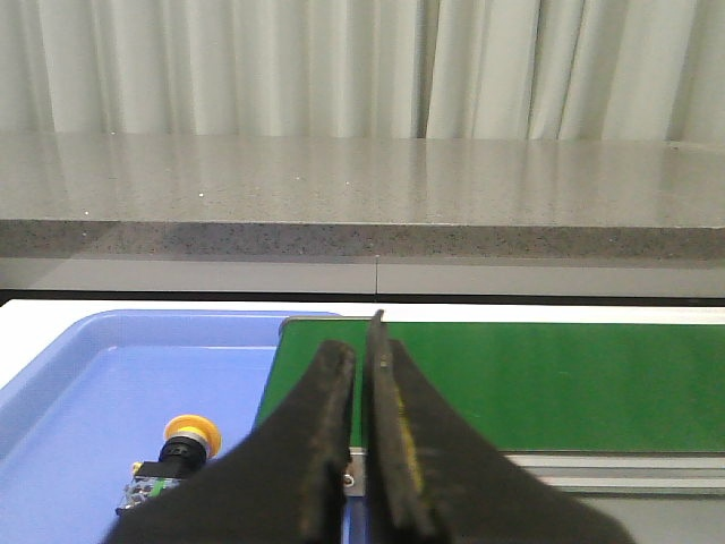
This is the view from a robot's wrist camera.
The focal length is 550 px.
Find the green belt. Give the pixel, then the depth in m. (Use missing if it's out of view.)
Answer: (543, 381), 0.361 meters
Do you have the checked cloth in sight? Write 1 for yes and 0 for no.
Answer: 0
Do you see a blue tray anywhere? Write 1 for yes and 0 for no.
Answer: 1
